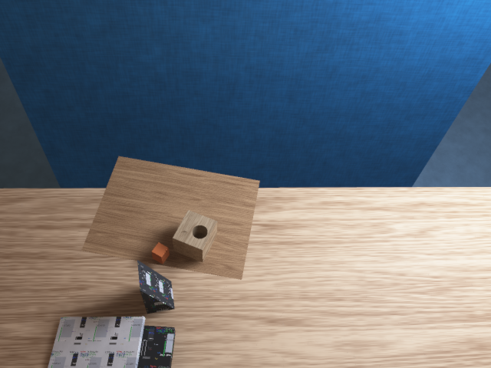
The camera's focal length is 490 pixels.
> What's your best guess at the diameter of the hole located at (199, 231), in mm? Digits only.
35
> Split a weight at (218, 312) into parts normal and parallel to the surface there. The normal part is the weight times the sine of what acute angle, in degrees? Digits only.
90
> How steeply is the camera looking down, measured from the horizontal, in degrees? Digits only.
56
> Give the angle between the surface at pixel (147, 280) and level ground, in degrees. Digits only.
67
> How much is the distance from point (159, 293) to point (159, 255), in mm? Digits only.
100
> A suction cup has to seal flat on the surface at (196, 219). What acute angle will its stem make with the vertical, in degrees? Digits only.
0
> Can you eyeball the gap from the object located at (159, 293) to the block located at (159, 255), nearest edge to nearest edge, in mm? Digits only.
44
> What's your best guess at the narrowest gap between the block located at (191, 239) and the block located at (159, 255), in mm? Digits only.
14
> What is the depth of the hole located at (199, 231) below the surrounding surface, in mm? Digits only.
39
